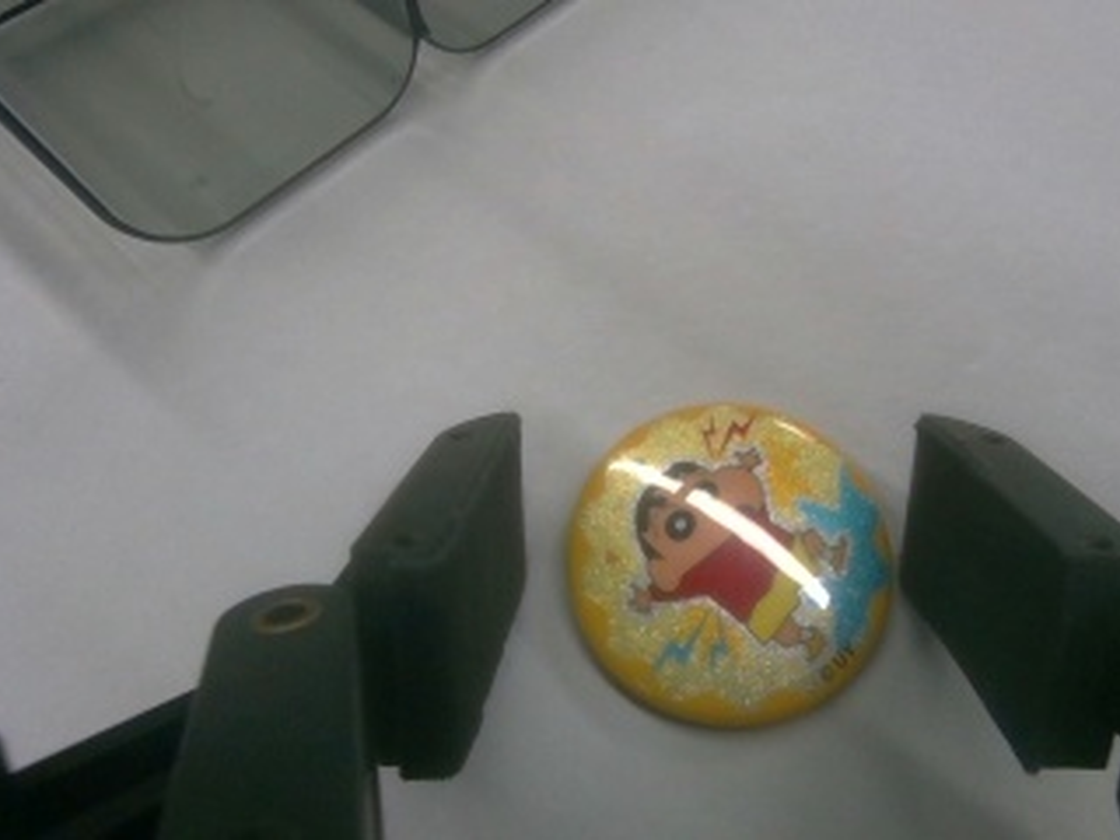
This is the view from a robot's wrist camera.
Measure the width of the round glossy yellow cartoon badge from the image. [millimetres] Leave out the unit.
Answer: 44
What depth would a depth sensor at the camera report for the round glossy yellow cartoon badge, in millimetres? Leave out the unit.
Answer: 104
